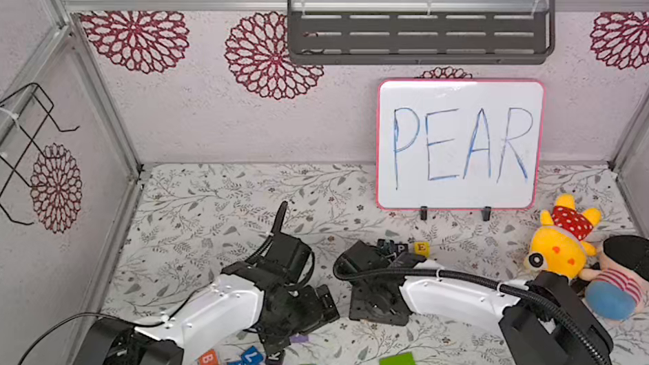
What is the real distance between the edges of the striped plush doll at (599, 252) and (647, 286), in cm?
9.9
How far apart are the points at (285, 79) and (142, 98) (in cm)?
31.7
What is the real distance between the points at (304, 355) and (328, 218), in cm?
31.8
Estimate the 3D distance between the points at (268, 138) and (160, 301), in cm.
45.0
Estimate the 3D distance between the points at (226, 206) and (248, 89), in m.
0.27
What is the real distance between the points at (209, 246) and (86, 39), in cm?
47.7
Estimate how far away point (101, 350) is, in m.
0.47
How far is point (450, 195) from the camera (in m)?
1.11
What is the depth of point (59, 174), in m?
0.99
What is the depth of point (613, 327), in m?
0.96
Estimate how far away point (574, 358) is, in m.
0.55
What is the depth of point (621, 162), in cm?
125.8
